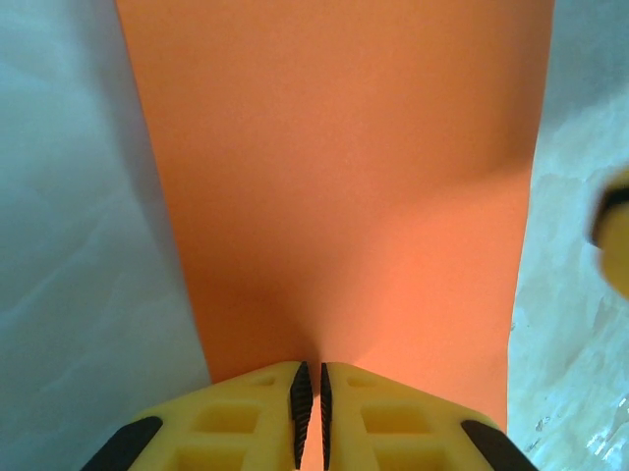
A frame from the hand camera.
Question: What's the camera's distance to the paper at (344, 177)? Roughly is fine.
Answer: Approximately 8cm

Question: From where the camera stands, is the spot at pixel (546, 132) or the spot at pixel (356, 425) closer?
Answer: The spot at pixel (356, 425)

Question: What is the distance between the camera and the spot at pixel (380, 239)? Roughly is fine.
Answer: Approximately 9cm

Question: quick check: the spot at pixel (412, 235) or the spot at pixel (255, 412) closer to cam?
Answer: The spot at pixel (255, 412)

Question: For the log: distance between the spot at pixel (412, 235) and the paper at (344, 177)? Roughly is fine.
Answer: Approximately 3cm

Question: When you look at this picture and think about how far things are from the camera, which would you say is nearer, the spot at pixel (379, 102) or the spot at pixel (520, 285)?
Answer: The spot at pixel (379, 102)

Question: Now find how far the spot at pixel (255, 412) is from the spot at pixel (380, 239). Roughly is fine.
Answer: Approximately 5cm

